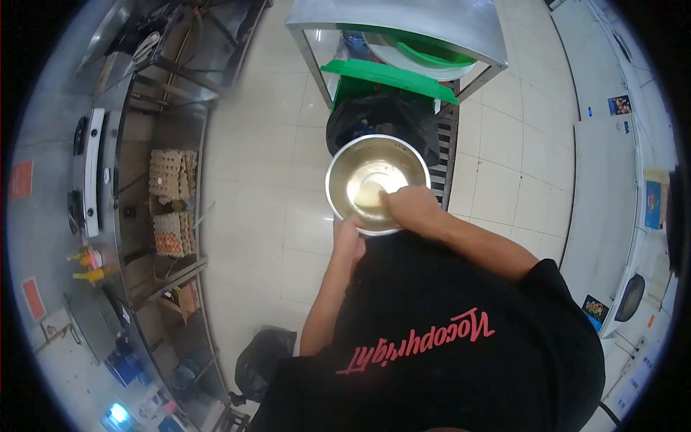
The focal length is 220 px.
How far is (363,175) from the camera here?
0.561 meters

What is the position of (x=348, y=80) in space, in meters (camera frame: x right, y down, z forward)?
(0.011, -0.530, 0.707)

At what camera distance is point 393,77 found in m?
0.454

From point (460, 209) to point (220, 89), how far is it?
184.0 cm

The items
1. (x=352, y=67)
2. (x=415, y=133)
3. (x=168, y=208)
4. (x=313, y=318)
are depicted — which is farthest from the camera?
(x=168, y=208)

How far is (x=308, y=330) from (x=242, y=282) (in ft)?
4.584

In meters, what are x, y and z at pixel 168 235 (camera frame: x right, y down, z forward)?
(-1.221, 0.092, 1.156)

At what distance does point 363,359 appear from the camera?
21.1 cm

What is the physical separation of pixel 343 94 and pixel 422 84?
14.39 inches

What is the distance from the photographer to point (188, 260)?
4.245 ft

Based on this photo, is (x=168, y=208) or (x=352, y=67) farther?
(x=168, y=208)

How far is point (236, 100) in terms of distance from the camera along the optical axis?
4.030ft

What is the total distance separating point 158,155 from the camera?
1.023m

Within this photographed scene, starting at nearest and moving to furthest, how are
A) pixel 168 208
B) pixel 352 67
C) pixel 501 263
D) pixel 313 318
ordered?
pixel 501 263
pixel 313 318
pixel 352 67
pixel 168 208

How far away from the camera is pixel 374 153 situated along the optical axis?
531mm

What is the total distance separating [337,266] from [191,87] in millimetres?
1557

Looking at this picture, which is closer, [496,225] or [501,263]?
[501,263]

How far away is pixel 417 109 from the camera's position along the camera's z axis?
28.64 inches

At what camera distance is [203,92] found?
1.089 metres

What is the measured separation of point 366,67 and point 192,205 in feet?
5.087

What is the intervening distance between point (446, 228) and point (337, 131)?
565 millimetres

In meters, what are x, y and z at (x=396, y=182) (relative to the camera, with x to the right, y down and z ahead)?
(0.131, -0.100, 0.553)
